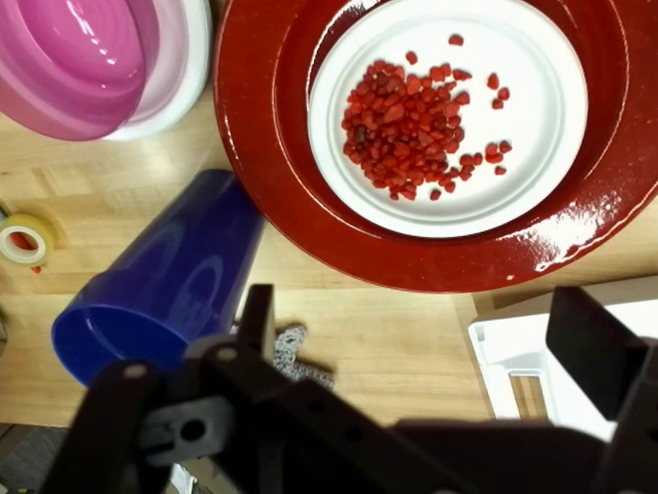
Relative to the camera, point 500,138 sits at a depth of 29 cm.
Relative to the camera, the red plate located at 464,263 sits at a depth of 34 cm.
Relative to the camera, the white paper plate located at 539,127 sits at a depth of 28 cm.
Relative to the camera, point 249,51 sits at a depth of 28 cm.
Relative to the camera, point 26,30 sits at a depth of 30 cm.
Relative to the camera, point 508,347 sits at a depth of 39 cm.
